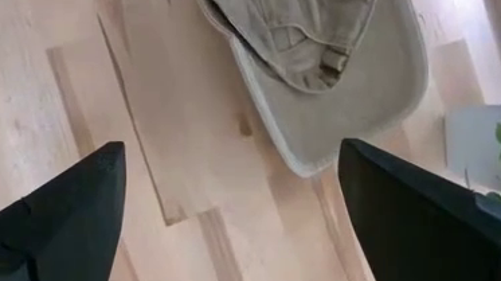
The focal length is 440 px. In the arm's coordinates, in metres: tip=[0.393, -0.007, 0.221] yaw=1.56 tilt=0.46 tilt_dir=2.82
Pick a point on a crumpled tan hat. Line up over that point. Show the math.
Crumpled tan hat: at (312, 24)
Where the gripper would land: (168, 139)
Offset right in the image ≈ 0.117 m
Offset up in the image ≈ 0.093 m
Image right, in the arm's axes = (cos(yaw), sin(yaw)) = (cos(1.56), sin(1.56)) = (0.011, 1.000)
Image up, in the arm's axes = (-sin(yaw), cos(yaw)) = (-1.000, 0.011)
Move = offset right * image right + offset up * image up = 0.117 * (0.011, 1.000) + 0.093 * (-1.000, 0.011) = (-0.092, 0.118) m
New position = tip + move = (0.393, -0.007) + (-0.092, 0.118) = (0.301, 0.111) m
Distance to move = sqrt((-0.092)^2 + 0.118^2) = 0.150 m
Lined up to begin with (within 0.02 m)? 0.150 >= 0.02, so no
